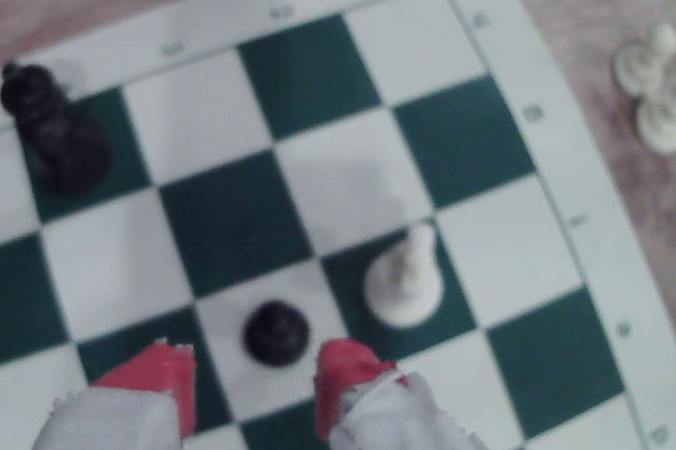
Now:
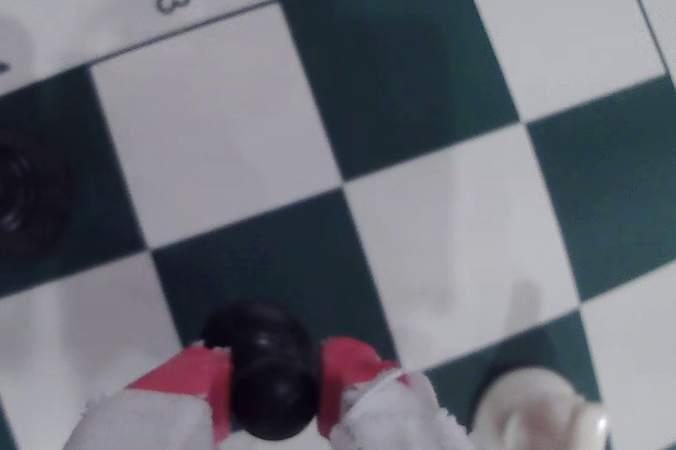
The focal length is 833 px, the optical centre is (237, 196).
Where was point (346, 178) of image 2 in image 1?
[275, 142]
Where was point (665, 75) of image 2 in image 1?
[487, 74]
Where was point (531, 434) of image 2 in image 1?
[395, 269]
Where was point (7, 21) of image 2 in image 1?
[71, 62]
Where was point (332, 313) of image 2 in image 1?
[269, 220]
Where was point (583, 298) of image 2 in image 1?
[436, 209]
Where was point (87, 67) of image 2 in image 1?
[120, 87]
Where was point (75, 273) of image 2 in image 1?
[110, 202]
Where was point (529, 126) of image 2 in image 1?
[391, 108]
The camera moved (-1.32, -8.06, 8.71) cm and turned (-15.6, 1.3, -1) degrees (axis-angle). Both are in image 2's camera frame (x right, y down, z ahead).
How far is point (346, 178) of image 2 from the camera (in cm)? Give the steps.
In image 1: (275, 142)
Lens distortion: small
Corrected for the turn = (275, 142) rotated by (15.6, -1.3, 1) degrees = (261, -95)
Parallax in y = -95 − 178 = -273 px
Pixels from centre = -95 − 196 = -291 px
Depth = (focal length × move down − pixels from centre × move ahead) / parallax = (833 × (-8.06) − (-291) × 8.71) / (-273) = (-6713.98 − (-2534.61)) / (-273) = -4179.37 / (-273) = 15.3 cm
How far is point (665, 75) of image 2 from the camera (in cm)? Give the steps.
In image 1: (487, 74)
Lens distortion: too large to triangulate
Estimated depth ≈ 15.1 cm
